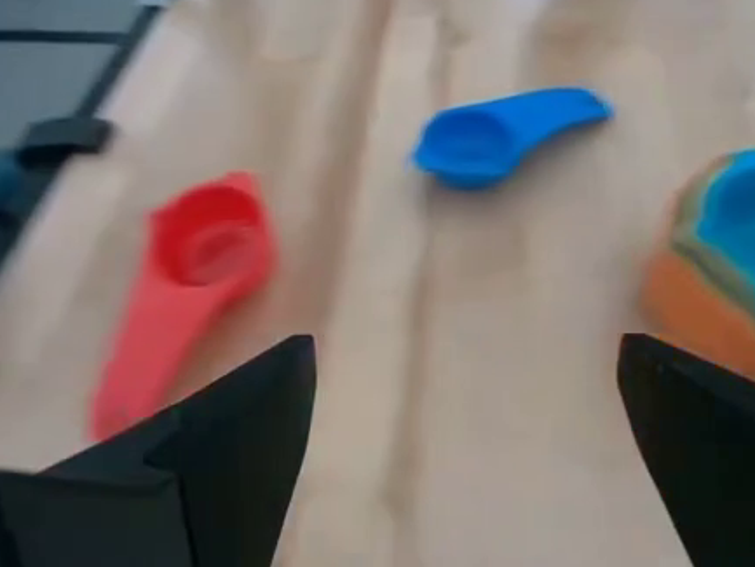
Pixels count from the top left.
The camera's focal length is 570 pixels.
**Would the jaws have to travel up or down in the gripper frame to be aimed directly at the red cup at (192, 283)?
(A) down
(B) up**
A

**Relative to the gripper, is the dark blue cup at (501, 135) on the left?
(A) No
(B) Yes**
A

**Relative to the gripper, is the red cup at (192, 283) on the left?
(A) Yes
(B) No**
A

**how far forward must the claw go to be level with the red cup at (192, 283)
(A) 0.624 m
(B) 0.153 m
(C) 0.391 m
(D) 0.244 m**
B

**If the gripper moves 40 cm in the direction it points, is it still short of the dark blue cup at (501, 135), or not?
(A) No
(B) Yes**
A

